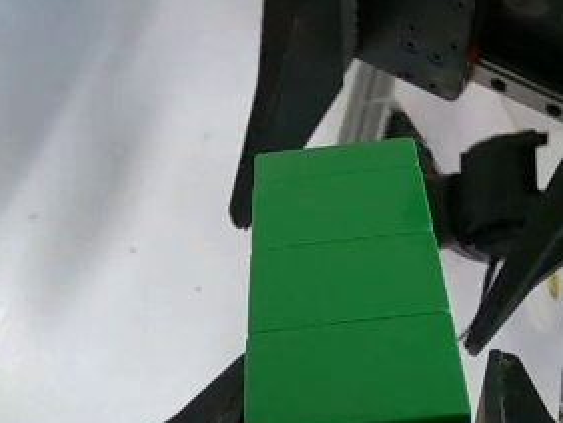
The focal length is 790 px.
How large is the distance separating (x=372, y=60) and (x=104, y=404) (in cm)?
23.2

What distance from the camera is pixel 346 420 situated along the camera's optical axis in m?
0.106

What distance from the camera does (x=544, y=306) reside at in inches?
37.14

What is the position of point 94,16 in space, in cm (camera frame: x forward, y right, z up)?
(44.6, -9.9, 10.3)

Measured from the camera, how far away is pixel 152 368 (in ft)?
1.422

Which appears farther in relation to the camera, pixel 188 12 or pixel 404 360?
pixel 188 12

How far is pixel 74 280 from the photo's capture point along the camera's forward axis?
0.403m

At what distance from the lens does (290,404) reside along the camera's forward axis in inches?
4.32

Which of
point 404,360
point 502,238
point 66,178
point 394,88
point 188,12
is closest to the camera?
point 404,360

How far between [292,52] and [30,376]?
224mm

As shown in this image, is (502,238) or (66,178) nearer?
(66,178)

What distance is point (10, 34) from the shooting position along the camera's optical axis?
1.313ft

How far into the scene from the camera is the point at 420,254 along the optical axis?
0.130 m

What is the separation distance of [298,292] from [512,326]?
782 millimetres

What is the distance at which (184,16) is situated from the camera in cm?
50.7

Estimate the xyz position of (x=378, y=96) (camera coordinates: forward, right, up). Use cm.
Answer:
(68.6, 8.5, 9.8)

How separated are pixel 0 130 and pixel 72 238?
6.1 cm

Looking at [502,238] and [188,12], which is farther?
[502,238]

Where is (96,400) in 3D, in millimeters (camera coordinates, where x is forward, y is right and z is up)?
(400, -93, -96)

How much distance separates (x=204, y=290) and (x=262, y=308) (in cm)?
35.6

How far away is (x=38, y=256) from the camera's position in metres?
0.389

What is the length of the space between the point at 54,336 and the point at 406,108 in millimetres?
427

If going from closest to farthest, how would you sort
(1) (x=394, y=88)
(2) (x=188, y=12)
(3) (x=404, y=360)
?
(3) (x=404, y=360) → (2) (x=188, y=12) → (1) (x=394, y=88)
